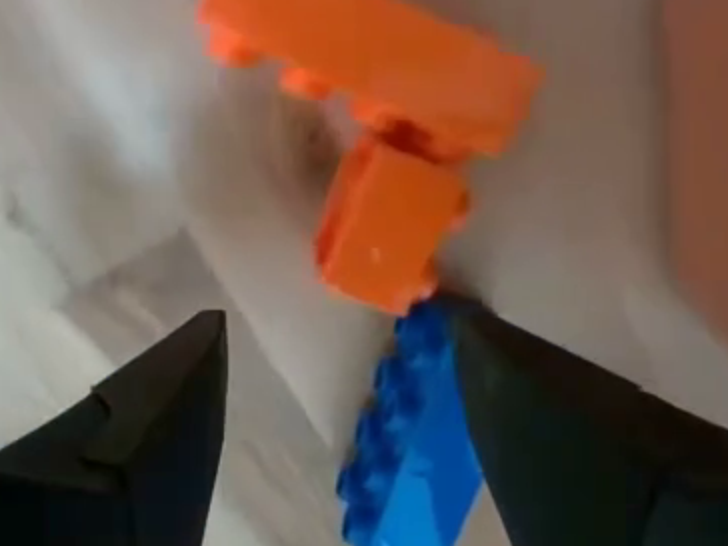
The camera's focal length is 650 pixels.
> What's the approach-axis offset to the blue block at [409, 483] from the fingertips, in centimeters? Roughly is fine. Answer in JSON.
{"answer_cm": 2}
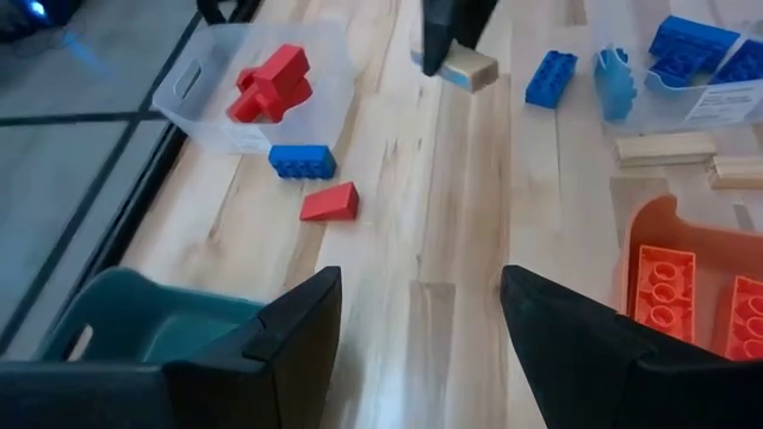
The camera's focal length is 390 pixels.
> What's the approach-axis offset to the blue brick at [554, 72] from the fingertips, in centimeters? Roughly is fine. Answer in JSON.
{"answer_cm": 34}
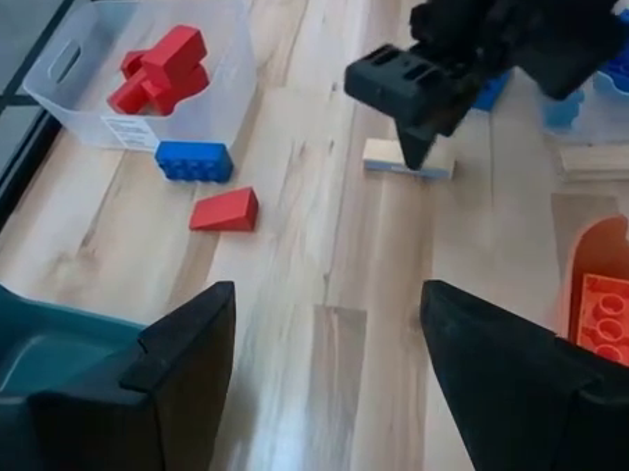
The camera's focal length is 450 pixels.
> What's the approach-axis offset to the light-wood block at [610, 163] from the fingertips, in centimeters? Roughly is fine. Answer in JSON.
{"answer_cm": 24}
